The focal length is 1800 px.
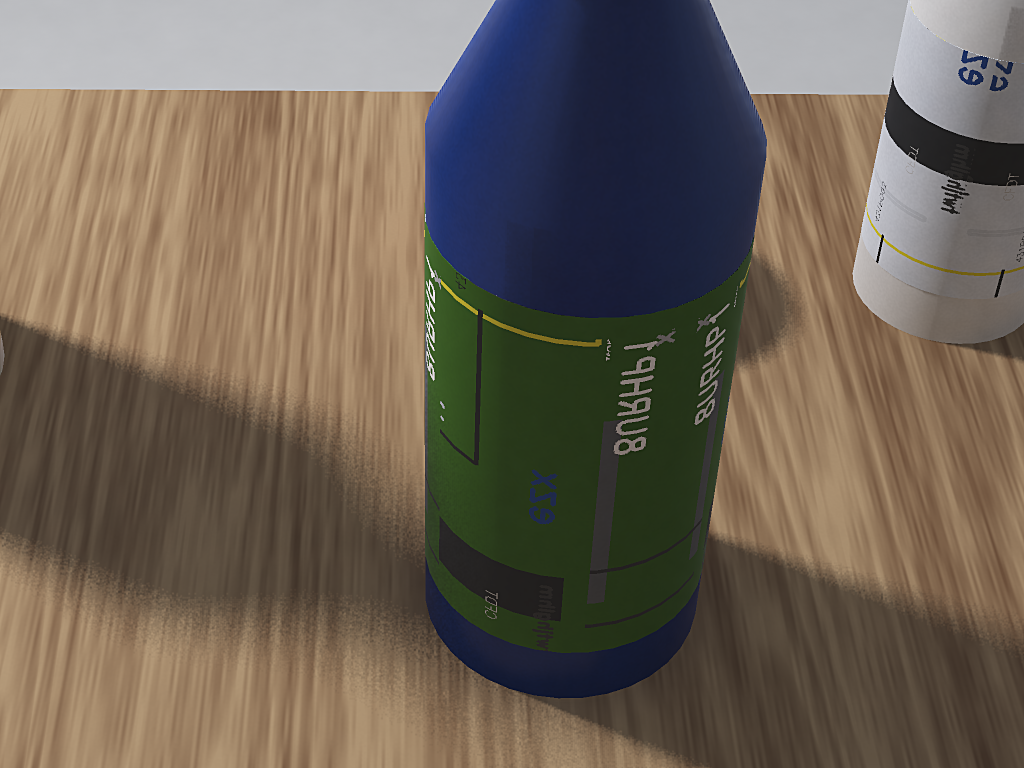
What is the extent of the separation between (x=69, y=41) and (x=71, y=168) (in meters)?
1.526

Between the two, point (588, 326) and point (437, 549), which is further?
point (437, 549)

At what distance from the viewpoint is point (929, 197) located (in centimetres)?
43.7

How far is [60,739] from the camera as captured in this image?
0.363 metres

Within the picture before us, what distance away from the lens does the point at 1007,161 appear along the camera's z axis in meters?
0.424

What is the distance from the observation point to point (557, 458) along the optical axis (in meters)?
0.327

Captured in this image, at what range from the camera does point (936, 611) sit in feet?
1.297

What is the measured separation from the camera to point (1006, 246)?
0.442 meters

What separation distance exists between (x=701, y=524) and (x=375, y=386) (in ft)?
0.370

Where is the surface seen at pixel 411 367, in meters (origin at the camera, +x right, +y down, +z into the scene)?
(-0.025, -0.004, 0.449)

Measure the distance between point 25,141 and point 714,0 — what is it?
5.367 ft

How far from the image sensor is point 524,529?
1.122 ft

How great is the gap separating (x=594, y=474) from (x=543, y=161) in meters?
0.066

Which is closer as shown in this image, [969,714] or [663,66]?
[663,66]

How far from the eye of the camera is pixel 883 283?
46.2 cm

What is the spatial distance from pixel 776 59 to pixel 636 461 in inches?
67.25

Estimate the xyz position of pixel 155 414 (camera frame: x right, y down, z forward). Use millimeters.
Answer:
(-86, 7, 433)

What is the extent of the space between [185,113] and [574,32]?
0.875ft

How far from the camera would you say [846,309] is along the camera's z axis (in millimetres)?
471

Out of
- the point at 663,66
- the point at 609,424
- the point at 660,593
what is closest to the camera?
the point at 663,66

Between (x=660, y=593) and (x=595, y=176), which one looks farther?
(x=660, y=593)

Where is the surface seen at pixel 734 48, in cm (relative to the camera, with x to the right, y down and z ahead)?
(24.6, -37.1, 198.9)

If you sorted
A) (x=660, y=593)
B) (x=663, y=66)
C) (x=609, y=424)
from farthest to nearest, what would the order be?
(x=660, y=593) → (x=609, y=424) → (x=663, y=66)
